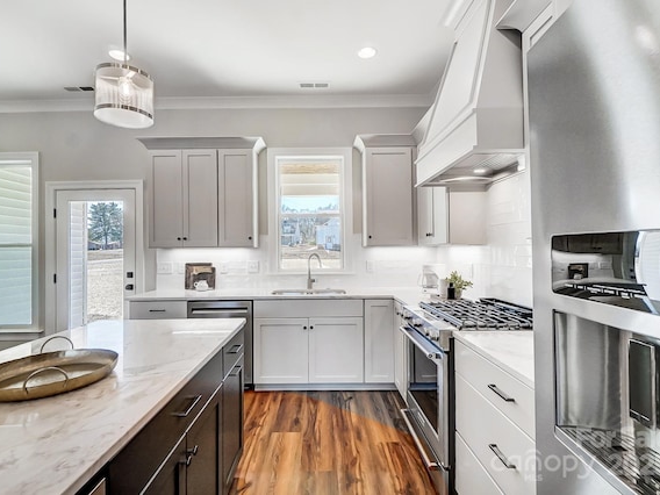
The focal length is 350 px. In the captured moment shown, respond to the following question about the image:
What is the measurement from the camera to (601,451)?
741 millimetres

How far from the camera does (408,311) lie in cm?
248

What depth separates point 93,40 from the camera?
2.75 metres

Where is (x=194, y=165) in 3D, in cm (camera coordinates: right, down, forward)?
(-140, -85, 355)

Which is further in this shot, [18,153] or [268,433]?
[18,153]

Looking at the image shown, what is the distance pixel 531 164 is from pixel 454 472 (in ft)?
5.29

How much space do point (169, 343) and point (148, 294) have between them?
87.1 inches

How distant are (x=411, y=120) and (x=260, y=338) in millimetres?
2817

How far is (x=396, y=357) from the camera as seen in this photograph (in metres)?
3.12

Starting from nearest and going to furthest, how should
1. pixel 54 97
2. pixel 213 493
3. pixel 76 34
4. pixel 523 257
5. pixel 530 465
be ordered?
pixel 530 465 → pixel 213 493 → pixel 523 257 → pixel 76 34 → pixel 54 97

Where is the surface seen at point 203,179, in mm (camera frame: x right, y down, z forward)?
(-1304, -701, 3553)

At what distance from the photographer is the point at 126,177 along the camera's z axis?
12.7ft

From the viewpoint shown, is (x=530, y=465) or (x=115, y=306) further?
(x=115, y=306)

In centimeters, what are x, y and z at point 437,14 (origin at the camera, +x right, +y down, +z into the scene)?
(77, -167, 250)

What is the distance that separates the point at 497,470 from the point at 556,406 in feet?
2.29

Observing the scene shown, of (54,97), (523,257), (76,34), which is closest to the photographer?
(523,257)

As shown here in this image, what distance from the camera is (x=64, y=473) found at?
64cm

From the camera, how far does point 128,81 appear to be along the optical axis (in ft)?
5.79

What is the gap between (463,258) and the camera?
3.18 meters

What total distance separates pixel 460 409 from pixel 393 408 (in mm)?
1358

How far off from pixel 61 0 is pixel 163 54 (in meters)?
0.74

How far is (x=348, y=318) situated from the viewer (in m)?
3.27

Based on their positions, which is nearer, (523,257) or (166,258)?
(523,257)
